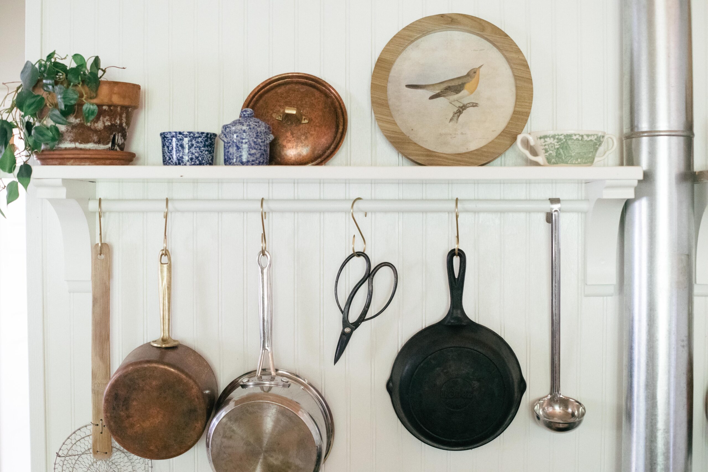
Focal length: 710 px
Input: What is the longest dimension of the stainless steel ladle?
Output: 0.39 m, roughly.
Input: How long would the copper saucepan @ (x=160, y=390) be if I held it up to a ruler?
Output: Around 0.34 m, longest side.
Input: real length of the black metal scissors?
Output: That's around 0.18 m.
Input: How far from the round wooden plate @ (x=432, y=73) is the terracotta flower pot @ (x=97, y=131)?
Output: Roughly 0.55 m in a straight line.
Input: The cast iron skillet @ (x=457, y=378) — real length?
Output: Approximately 0.33 m.
